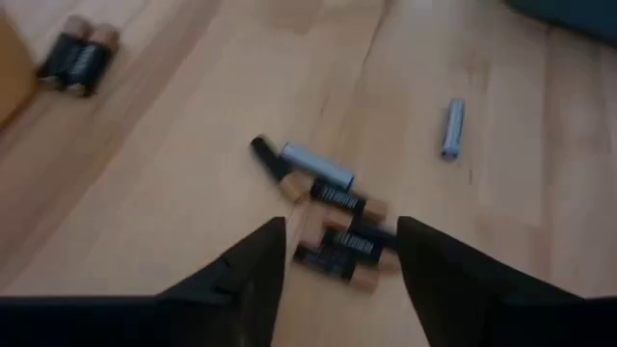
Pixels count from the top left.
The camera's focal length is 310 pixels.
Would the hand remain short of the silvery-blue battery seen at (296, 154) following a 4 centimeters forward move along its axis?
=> yes
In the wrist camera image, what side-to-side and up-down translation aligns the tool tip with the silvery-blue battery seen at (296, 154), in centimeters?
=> left: 1.8 and up: 0.8
